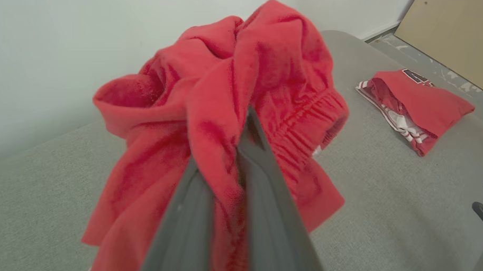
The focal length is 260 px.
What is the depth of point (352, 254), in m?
0.329
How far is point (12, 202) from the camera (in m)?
0.350
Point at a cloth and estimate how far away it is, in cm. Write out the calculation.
Pixel: (421, 109)
Endpoints: (389, 71), (445, 130)
Apparent span = √((445 − 389)² + (130 − 71)²) = 81 px
Real span ≈ 14.9 cm
Depth = focal length × real span / apparent span = 260 × 14.9 / 81 = 47.8 cm
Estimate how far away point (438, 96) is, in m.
0.493
